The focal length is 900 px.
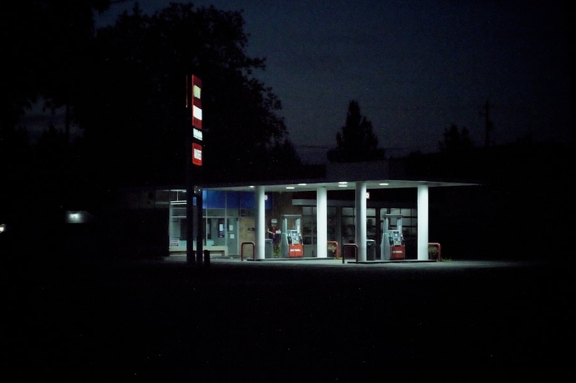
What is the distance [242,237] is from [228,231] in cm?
99

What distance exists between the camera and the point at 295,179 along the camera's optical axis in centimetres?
3950

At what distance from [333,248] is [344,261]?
267 inches

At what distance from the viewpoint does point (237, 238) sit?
4902 centimetres

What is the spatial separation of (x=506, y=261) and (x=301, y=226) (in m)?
11.3

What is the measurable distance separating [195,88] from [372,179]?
8.54m

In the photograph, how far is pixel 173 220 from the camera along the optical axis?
47605 millimetres

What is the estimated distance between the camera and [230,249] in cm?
4893

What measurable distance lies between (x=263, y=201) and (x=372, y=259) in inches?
235

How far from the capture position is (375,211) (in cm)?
5449

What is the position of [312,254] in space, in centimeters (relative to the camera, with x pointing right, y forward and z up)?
(128, 4760, -335)

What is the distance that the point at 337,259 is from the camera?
45507 mm

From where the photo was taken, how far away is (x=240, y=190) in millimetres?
47742

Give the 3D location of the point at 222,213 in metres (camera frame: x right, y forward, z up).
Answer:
(-3.50, 48.11, -1.17)

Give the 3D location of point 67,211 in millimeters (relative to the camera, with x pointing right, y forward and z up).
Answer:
(-11697, 47806, -1065)

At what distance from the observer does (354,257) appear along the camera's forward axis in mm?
41665

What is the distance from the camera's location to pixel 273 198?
4956 centimetres

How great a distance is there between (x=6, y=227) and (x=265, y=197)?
19742 mm
